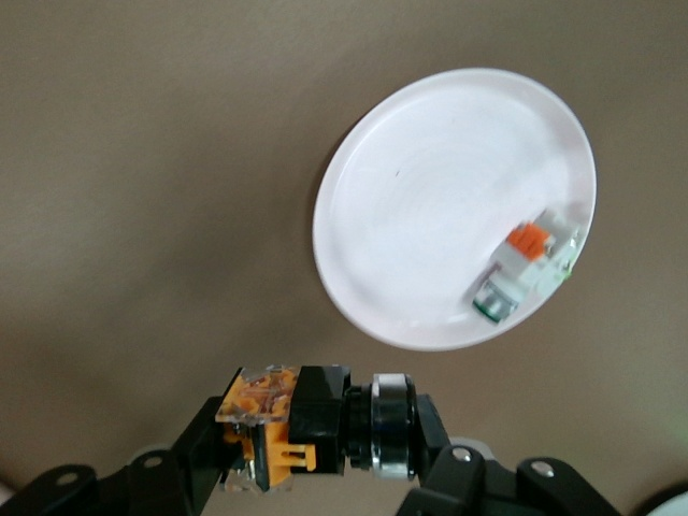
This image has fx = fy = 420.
what depth is the spot at (x=433, y=344) at
30 centimeters

Distance from the pink plate at (x=430, y=194) to the green cap at (x=497, y=298)?
9 centimeters

Tell me by how much the green cap at (x=497, y=298) is farther from the camera than the orange switch at (x=282, y=430).
15 centimeters

Of the pink plate at (x=430, y=194) and the spot at (x=655, y=244), which has the smaller depth?
the pink plate at (x=430, y=194)

distance from the spot at (x=527, y=96) to the orange switch at (x=282, y=430)?
23 centimeters

Of the two, the spot at (x=184, y=375) and the spot at (x=527, y=96), which one is farther back?
the spot at (x=184, y=375)

what's the real distance the spot at (x=521, y=44) to the spot at (x=433, y=344)
20 centimeters

Need the camera-distance difference: the spot at (x=448, y=285) minus the spot at (x=521, y=44).
6 centimeters

